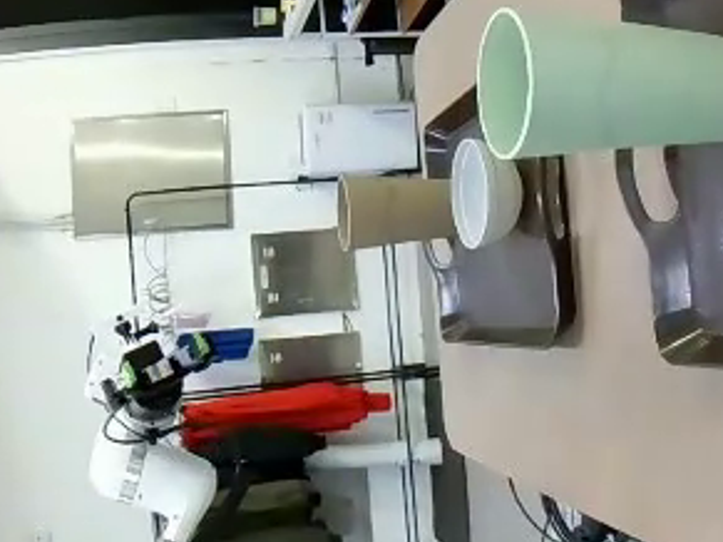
> Point <272, 31> and point <686, 344>: which of them is farther from the lens?
point <272, 31>
> Point <118, 197> and point <619, 157>: which of them is farther from the lens?
point <118, 197>
> Quick sanity check: point <68, 364> more than 9.5 m out from the camera? (yes/no)
No.
> depth from camera for point <50, 244>
Give it in m. Digits only.
4.94
> Work out how far point <147, 177> is from the camera's viewpoint. Give it in m. Digits only.
5.08
